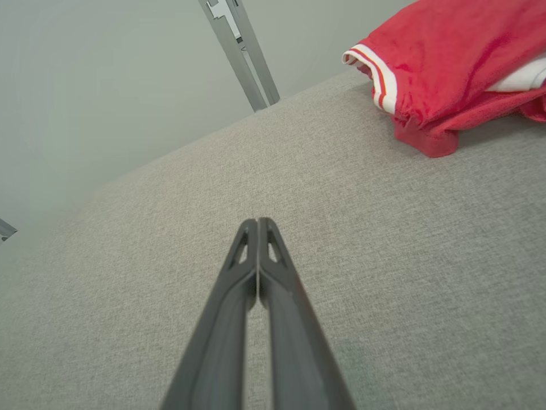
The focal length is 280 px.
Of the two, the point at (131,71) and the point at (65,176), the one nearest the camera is the point at (131,71).
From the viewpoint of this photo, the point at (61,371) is 21.9 cm away.
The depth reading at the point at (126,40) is 59.6 cm.
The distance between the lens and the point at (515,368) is 13.1 cm.
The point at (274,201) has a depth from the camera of 25.2 cm.
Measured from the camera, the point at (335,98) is 34.5 cm away.
